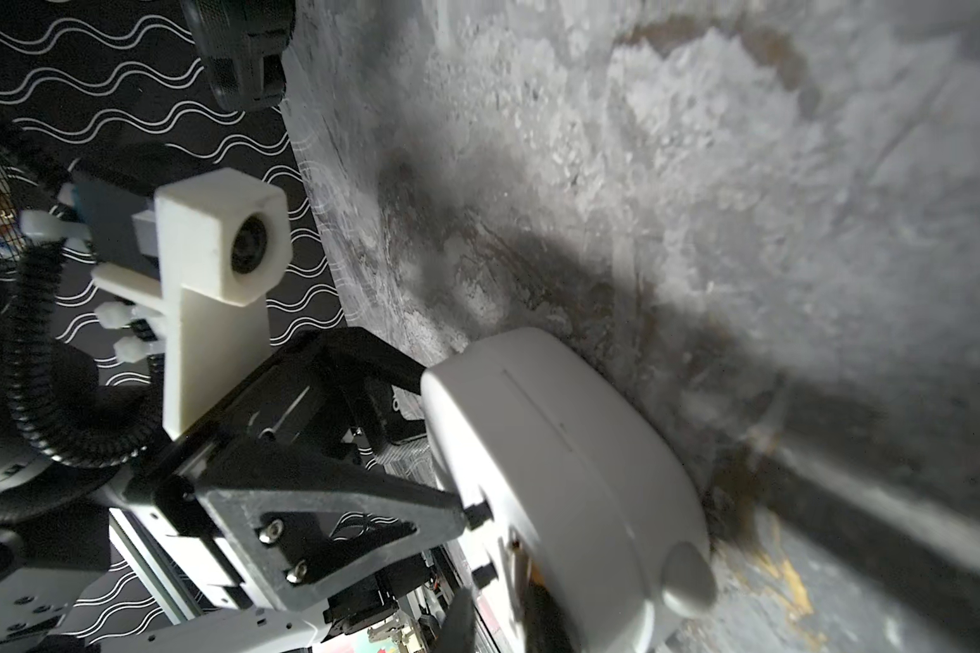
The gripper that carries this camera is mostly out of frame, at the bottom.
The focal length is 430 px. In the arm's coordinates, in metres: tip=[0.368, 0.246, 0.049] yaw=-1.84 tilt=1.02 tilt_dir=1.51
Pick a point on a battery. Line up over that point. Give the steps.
Battery: pixel (522, 562)
Spot straight below the gripper: (656, 514)
Gap right in the picture ≈ -0.005 m
Gap up in the picture ≈ 0.009 m (as if seen from straight overhead; perspective puts the point's pixel below the landing spot)
Picture right, in the arm's axes = (cos(yaw), sin(yaw)) = (cos(-1.84), sin(-1.84)) = (-0.266, -0.964)
Picture up, in the arm's axes = (-sin(yaw), cos(yaw)) = (0.964, -0.266)
Move = gap right × picture right + gap up × picture up = -0.005 × (-0.266, -0.964) + 0.009 × (0.964, -0.266) = (0.010, 0.002) m
Goal = tip + move = (0.368, 0.246) + (0.010, 0.002) = (0.378, 0.248) m
Length of the move = √(0.010² + 0.002²) = 0.010 m
Lined up already (within 0.02 m)? 0.010 < 0.02, so yes
